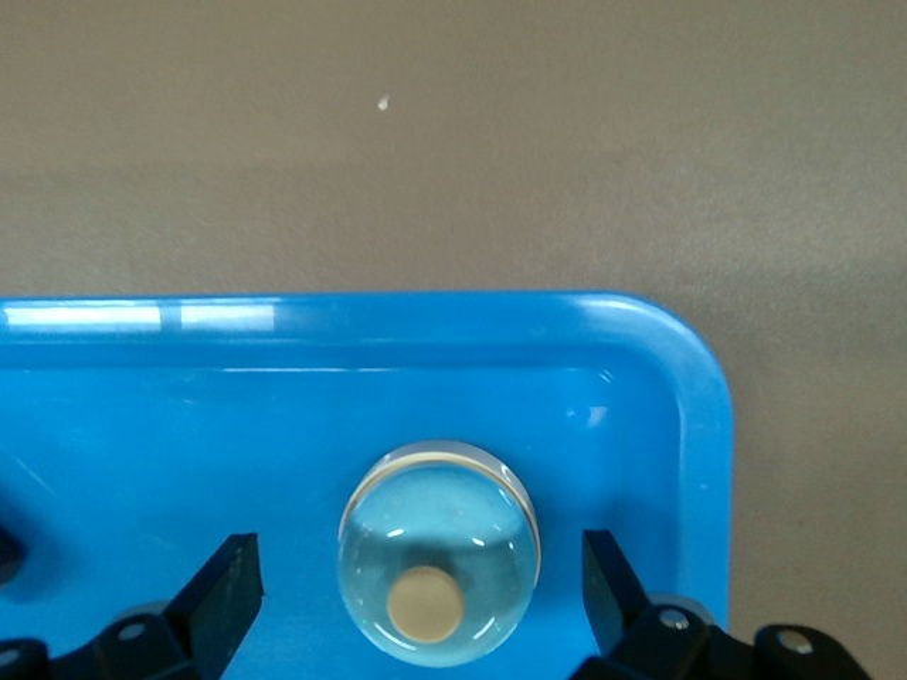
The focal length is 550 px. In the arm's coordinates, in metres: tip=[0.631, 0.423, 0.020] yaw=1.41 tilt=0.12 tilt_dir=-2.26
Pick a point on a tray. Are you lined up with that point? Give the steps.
Tray: at (167, 425)
Where the gripper would land: (420, 541)
Error right in the image ~ -0.092 m
Error up in the image ~ 0.030 m
Image right, in the arm's axes = (cos(yaw), sin(yaw)) = (cos(1.41), sin(1.41)) = (0.160, 0.987)
Image up, in the arm's axes = (-sin(yaw), cos(yaw)) = (-0.987, 0.160)
Move = error right * image right + error up * image up = -0.092 * (0.160, 0.987) + 0.030 * (-0.987, 0.160) = (-0.044, -0.086) m
Target = tip + move = (0.631, 0.423) + (-0.044, -0.086) = (0.587, 0.337) m
Distance to move = sqrt((-0.044)**2 + (-0.086)**2) = 0.097 m
Lined up (within 0.02 m)? 0.097 >= 0.02, so no
